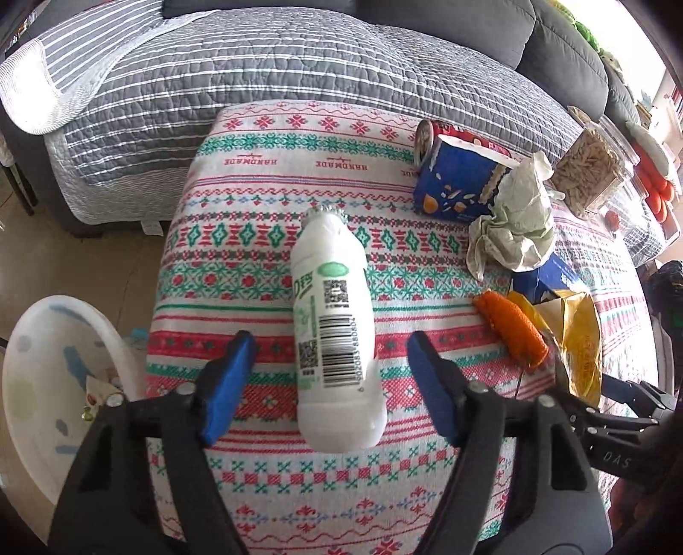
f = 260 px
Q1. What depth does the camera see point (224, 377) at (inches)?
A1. 3.1 inches

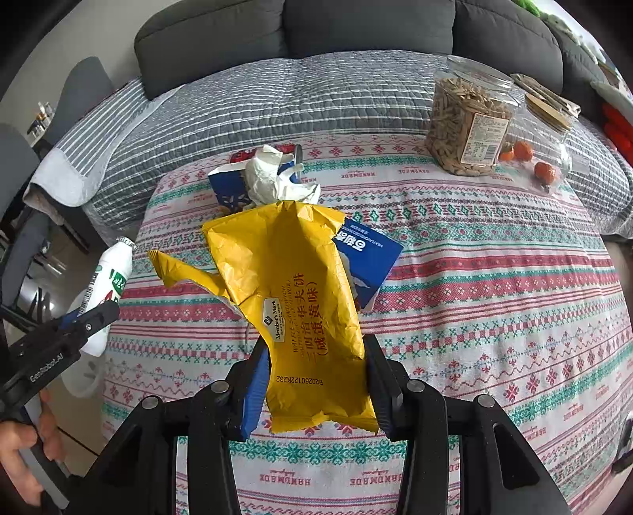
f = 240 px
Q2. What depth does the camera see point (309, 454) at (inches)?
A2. 5.9 inches

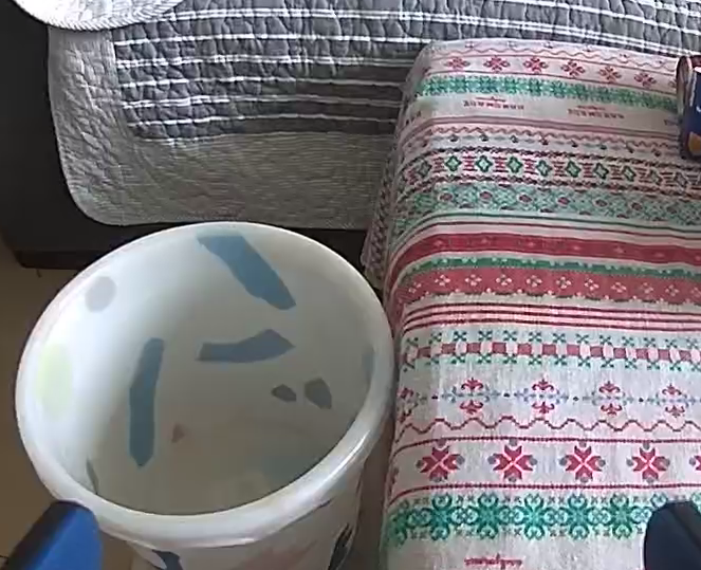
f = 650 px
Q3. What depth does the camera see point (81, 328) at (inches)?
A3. 13.3 inches

